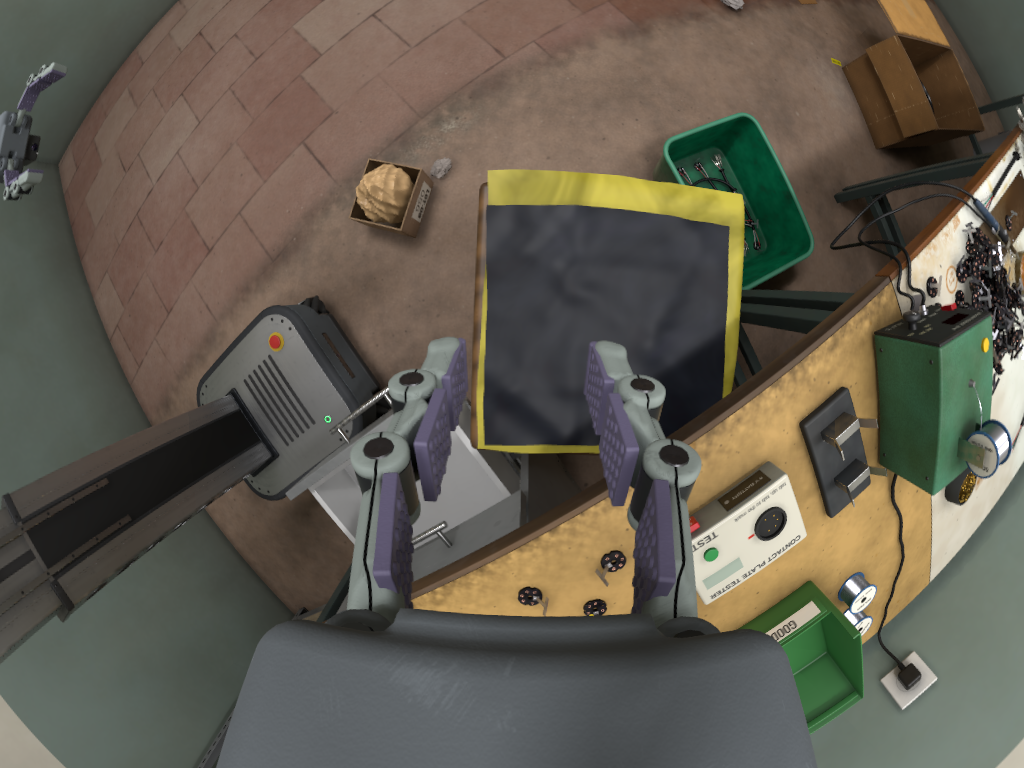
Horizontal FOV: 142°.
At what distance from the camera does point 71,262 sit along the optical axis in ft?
3.39

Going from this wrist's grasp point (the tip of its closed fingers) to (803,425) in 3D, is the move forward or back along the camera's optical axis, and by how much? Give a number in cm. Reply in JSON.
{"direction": "forward", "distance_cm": 21.6}

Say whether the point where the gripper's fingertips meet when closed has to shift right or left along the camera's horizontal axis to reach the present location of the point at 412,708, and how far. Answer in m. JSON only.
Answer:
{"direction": "left", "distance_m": 0.016}

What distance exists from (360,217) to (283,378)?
463mm

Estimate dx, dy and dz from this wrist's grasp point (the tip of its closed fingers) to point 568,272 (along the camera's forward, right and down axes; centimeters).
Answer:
(35.7, 6.5, -14.1)

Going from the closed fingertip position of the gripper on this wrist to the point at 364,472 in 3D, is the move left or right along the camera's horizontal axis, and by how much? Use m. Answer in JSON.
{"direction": "left", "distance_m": 0.039}

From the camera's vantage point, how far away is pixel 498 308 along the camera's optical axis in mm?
513

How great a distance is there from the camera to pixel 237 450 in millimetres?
830

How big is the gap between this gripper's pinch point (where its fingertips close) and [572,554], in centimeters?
32.3

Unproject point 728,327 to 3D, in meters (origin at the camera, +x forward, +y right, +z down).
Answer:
(0.508, 0.296, -0.077)

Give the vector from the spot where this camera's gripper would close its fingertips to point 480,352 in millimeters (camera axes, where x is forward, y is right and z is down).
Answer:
(388, -45, -43)

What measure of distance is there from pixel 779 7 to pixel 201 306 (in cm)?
234.6

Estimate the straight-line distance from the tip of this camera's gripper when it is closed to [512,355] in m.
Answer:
0.39

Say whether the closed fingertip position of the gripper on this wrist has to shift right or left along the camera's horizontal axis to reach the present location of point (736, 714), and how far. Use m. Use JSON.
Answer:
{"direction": "right", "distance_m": 0.022}

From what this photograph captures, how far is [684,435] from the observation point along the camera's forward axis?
38.2cm

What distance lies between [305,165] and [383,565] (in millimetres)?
1328

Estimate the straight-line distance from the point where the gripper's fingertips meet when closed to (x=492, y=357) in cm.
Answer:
38.9

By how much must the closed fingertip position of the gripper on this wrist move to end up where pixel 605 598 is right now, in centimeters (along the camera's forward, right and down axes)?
(27.7, 10.1, 24.1)

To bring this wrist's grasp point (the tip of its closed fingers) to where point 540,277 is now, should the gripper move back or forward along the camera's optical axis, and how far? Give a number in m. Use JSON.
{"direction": "forward", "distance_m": 0.364}

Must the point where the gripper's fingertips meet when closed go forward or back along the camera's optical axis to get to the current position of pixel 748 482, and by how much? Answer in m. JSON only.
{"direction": "forward", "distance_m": 0.227}
